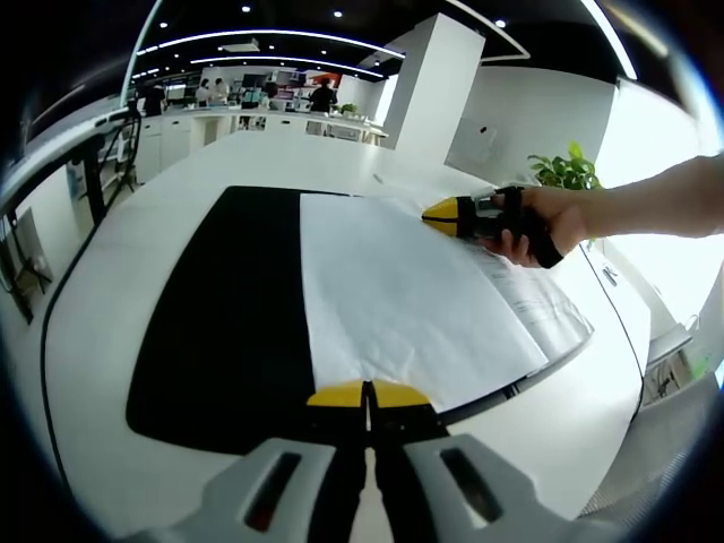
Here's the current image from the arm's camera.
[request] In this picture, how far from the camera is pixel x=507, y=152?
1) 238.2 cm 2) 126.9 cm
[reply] 1
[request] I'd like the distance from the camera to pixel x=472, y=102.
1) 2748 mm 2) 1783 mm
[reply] 1
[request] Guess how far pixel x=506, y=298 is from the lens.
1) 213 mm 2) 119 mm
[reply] 1
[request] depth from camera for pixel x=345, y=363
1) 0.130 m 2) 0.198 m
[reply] 1
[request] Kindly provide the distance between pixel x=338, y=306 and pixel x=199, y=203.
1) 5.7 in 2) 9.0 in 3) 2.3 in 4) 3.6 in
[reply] 2
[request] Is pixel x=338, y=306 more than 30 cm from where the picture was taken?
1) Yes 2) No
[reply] 2
